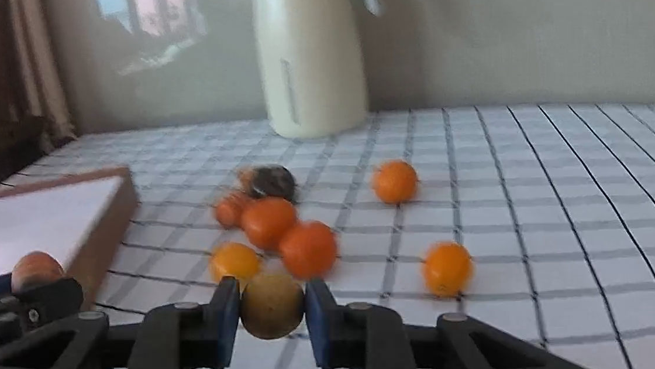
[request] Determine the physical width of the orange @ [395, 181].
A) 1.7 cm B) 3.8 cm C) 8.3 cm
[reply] B
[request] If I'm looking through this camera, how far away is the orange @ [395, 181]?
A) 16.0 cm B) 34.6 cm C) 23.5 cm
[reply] B
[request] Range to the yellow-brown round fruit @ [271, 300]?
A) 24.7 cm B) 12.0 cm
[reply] B
